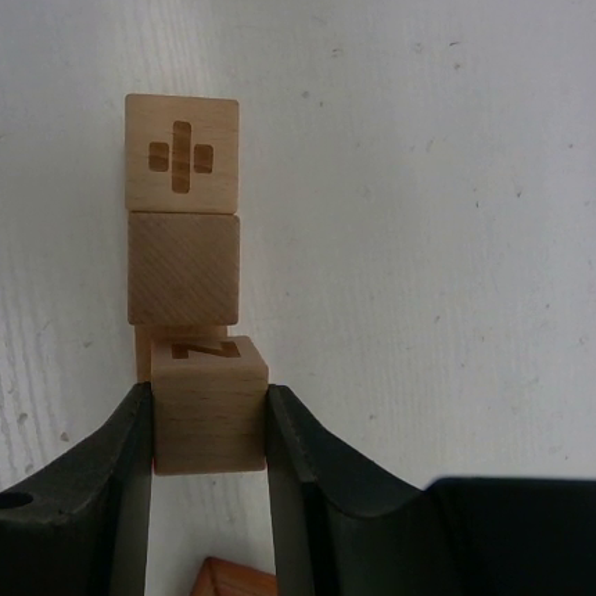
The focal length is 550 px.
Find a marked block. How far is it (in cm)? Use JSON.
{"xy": [209, 358], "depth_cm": 13.9}
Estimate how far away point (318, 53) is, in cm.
18.4
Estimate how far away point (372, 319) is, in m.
0.196
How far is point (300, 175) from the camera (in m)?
0.187
